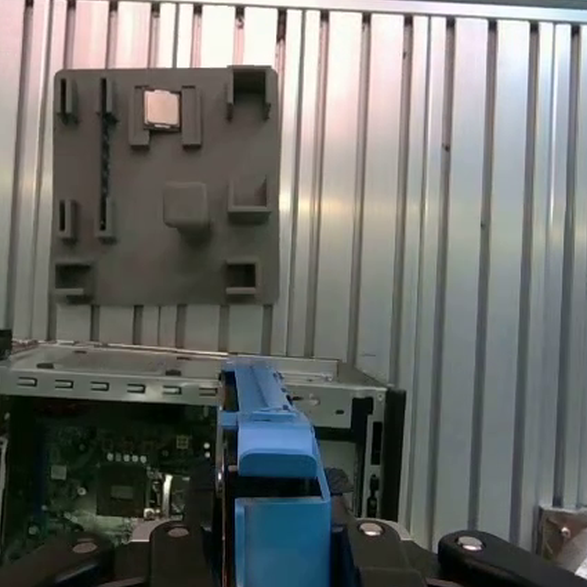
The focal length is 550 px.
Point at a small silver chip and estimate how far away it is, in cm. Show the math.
Location: (159, 104)
Edge pixels: (162, 90), (162, 129)
Size in the image = 129 − 90 = 39 px
Actual size ≈ 3.5 cm
Distance = focal length × actual size ÷ size in the image = 550 × 3.5 ÷ 39 = 49.4 cm
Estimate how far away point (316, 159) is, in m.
0.515
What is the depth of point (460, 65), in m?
0.517
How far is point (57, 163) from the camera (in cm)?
50.4
